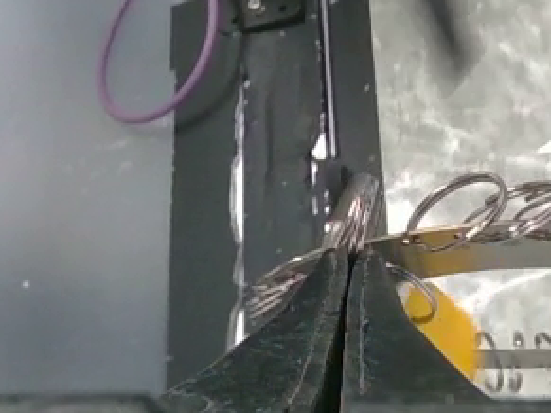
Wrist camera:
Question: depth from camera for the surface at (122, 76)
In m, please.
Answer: 0.620

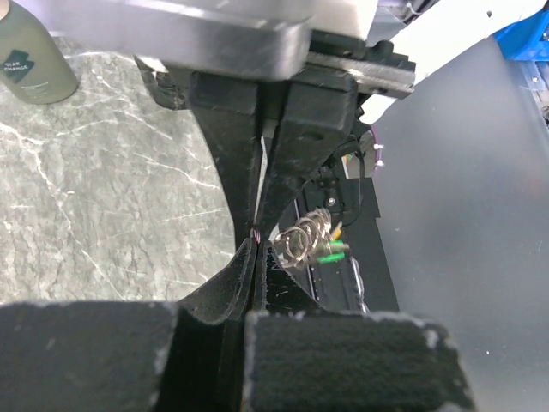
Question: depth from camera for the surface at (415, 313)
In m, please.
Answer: 0.480

